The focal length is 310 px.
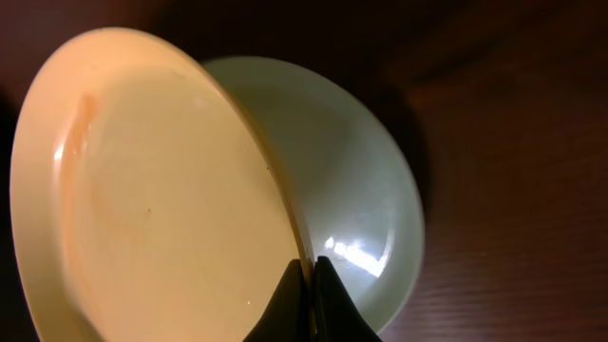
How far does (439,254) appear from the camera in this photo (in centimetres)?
17.1

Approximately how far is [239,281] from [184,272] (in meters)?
0.030

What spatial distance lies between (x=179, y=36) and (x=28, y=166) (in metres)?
0.108

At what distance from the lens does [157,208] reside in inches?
5.54

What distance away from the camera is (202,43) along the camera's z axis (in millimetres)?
183

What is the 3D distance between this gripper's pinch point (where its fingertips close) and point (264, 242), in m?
0.029

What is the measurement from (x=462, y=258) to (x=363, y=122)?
9.3 centimetres

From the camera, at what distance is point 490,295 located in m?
0.167

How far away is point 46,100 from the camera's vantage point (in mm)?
144

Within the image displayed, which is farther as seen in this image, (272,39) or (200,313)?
(272,39)

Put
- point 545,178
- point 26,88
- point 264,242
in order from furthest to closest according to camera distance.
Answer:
point 26,88 > point 545,178 > point 264,242

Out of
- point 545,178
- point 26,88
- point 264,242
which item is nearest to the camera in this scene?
point 264,242

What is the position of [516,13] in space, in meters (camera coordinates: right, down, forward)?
(0.095, -0.069, 0.135)

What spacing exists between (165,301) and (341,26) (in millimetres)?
162

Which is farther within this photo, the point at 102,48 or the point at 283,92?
the point at 283,92

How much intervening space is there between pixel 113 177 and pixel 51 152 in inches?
1.57

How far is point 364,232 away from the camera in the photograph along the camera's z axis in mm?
172

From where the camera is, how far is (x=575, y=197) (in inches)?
5.72

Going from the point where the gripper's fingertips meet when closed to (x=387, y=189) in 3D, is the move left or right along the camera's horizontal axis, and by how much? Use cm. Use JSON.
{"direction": "right", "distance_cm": 4.5}

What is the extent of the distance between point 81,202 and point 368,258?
15.9 cm

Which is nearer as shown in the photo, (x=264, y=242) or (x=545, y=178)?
(x=264, y=242)

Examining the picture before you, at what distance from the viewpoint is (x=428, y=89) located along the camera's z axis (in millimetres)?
153

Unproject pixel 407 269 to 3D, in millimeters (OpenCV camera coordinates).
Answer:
(59, 55, 170)

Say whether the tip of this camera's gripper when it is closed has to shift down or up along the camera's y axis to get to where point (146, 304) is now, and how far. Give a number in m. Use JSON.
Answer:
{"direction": "down", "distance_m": 0.032}

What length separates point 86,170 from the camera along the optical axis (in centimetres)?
15.9

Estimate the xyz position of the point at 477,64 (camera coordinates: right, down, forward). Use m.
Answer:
(0.083, -0.050, 0.144)

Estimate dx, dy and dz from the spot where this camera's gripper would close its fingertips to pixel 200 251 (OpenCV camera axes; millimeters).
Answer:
(-43, 1, 39)
